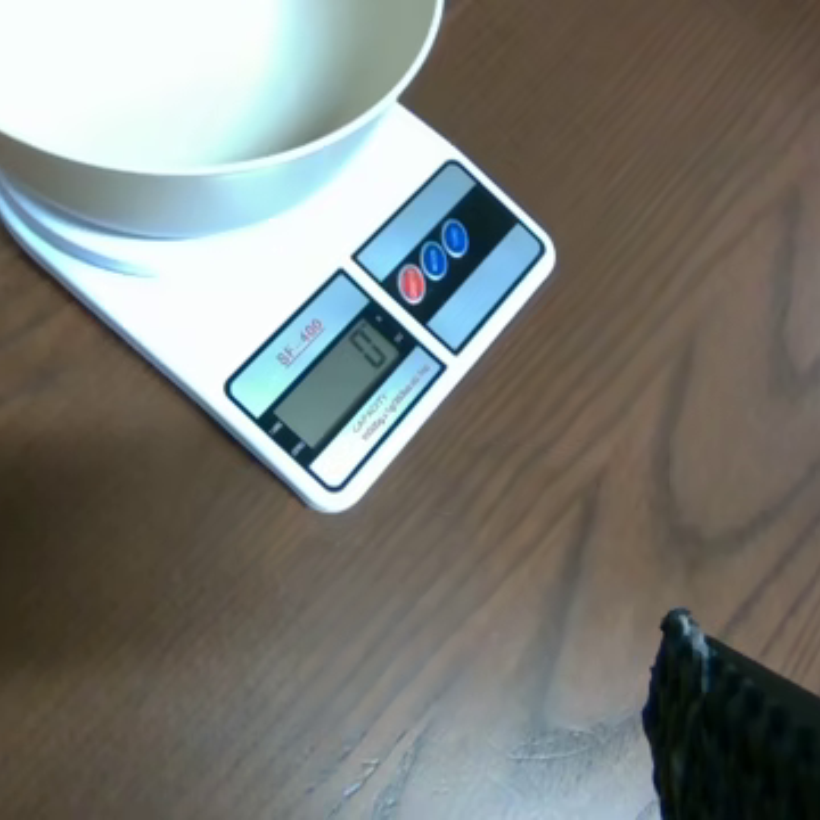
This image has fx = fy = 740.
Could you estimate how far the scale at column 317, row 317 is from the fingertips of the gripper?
~19.1 cm
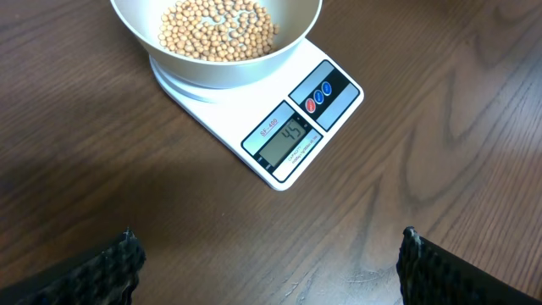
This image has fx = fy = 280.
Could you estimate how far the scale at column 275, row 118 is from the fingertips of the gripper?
~19.1 cm
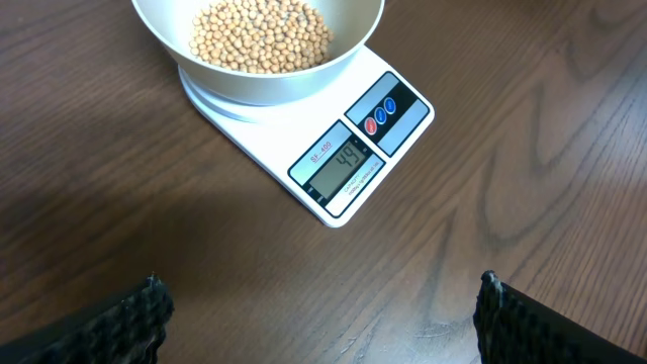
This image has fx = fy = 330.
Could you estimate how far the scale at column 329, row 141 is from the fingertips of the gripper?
~19.0 cm
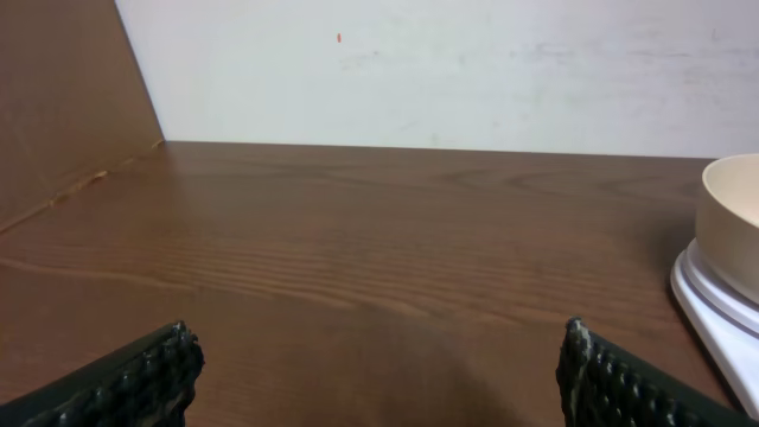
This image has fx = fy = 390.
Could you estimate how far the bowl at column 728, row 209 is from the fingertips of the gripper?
~26.9 cm
